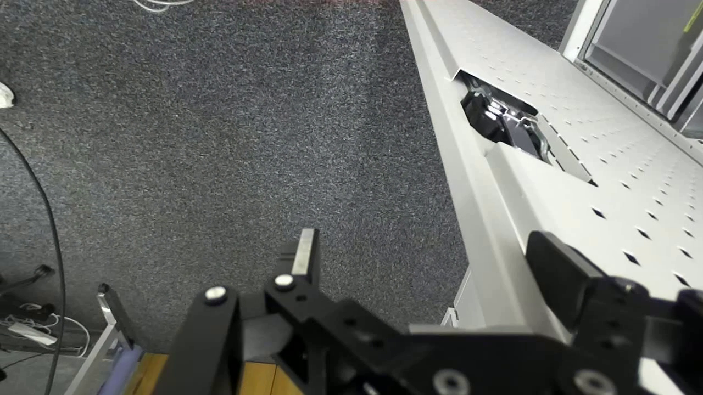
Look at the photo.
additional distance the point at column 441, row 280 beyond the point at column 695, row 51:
1.19 m
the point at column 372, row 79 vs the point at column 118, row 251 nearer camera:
The point at column 372, row 79
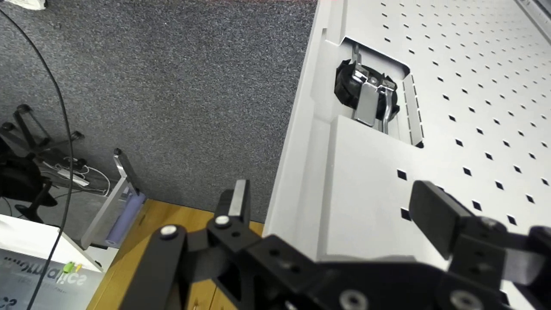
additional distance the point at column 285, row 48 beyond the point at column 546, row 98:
0.93 m
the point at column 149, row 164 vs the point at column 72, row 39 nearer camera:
The point at column 72, row 39
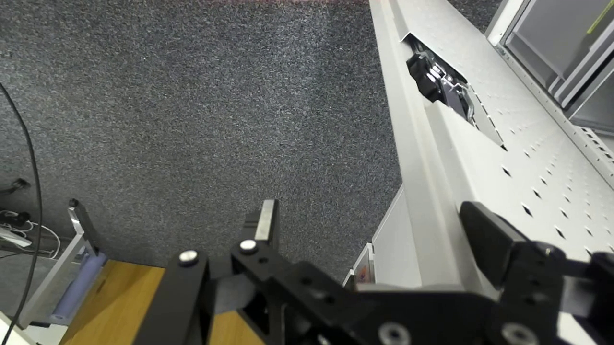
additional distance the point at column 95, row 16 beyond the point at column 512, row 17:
0.18 m
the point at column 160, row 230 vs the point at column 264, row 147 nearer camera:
The point at column 264, row 147
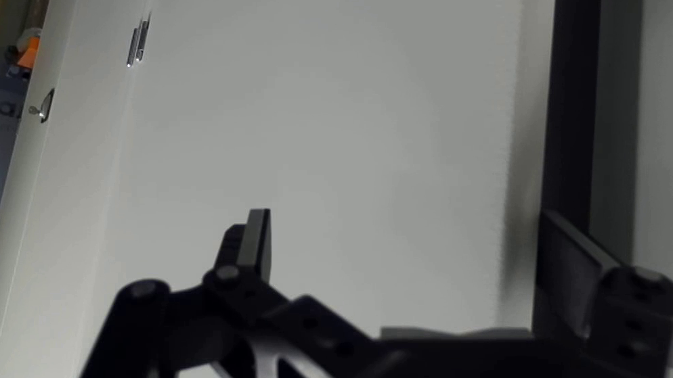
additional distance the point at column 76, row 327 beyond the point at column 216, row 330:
0.54 m
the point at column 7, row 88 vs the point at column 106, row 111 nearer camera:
The point at column 106, row 111
